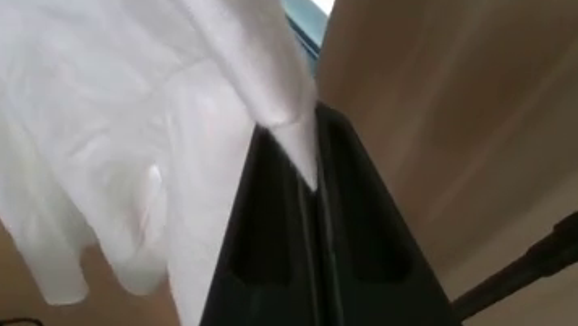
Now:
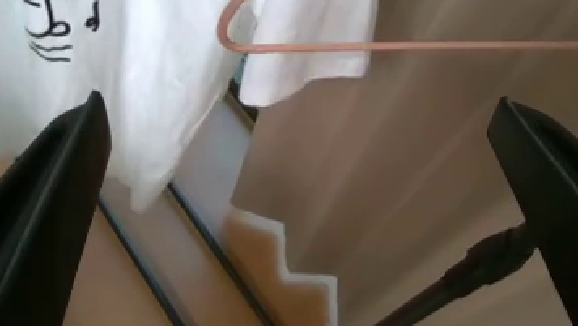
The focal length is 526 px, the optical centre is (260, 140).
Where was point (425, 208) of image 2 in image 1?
[495, 176]
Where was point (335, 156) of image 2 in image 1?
[395, 126]
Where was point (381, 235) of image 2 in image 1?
[447, 206]
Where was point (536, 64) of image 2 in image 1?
out of view
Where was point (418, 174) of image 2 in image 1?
[486, 140]
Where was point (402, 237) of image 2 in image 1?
[471, 207]
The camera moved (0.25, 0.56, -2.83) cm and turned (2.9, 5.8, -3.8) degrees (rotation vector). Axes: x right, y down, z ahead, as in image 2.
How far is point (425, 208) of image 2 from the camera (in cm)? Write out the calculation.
Match in image 1: (495, 176)
Lens distortion: small
Corrected for the turn = (495, 176) rotated by (-2.9, -5.8, 3.8) degrees = (431, 214)
Shift in x = 431 − 425 = 6 px, too small to triangulate
Depth ≈ 83.8 cm
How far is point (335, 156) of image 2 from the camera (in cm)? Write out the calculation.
Match in image 1: (395, 126)
Lens distortion: small
Corrected for the turn = (395, 126) rotated by (-2.9, -5.8, 3.8) degrees = (339, 160)
Shift in x = 339 − 335 = 4 px, too small to triangulate
Depth ≈ 88.7 cm
